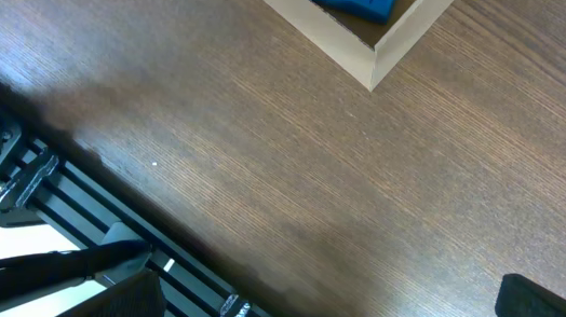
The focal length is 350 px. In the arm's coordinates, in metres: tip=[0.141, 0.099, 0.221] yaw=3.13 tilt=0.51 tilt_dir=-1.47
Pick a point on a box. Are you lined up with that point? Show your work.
Box: at (364, 45)
Where the gripper would land: (349, 215)
Error right in the image ~ 0.013 m
Error up in the image ~ 0.123 m
Image right, in the arm's axes = (cos(yaw), sin(yaw)) = (cos(3.13), sin(3.13)) = (-1.000, 0.012)
Image up, in the arm's axes = (-sin(yaw), cos(yaw)) = (-0.012, -1.000)
Move = error right * image right + error up * image up = 0.013 * (-1.000, 0.012) + 0.123 * (-0.012, -1.000) = (-0.014, -0.123) m
New position = tip + move = (0.141, 0.099) + (-0.014, -0.123) = (0.127, -0.024) m
Length of the move = sqrt((-0.014)**2 + (-0.123)**2) = 0.124 m
Lined up (within 0.02 m)? 0.124 >= 0.02, so no
